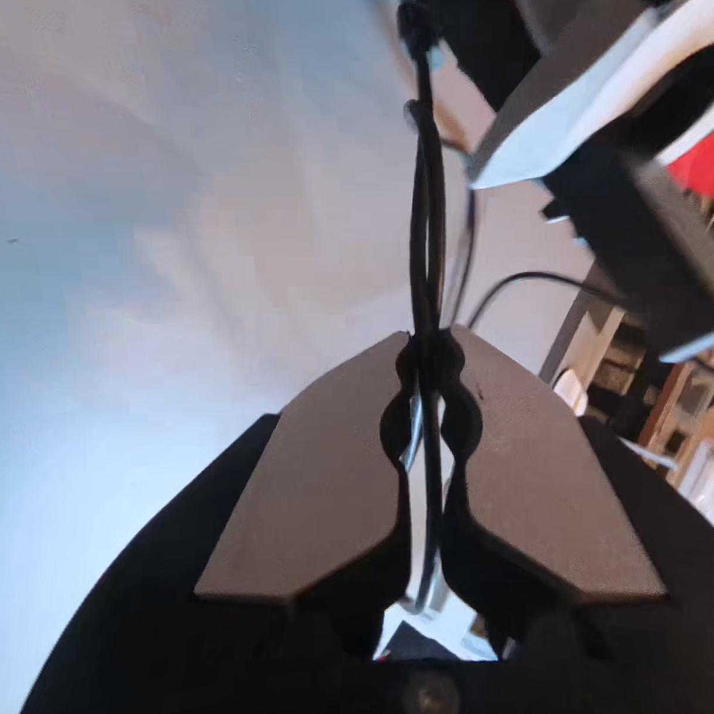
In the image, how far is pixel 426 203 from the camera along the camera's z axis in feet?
0.436

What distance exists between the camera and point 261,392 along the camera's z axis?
0.693 ft

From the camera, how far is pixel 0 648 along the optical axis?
0.176m

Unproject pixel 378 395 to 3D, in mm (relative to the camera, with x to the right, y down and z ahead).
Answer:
(6, 8, 101)

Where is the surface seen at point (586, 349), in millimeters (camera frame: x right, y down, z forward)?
(274, -8, 522)

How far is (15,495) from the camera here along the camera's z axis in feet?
0.528

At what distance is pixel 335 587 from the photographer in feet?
0.217

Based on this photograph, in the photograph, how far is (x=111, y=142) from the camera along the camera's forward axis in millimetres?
143

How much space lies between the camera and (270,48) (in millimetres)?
160

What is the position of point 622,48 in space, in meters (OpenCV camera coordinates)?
(0.058, -0.066, 0.096)

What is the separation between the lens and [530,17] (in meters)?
0.117

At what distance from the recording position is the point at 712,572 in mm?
58
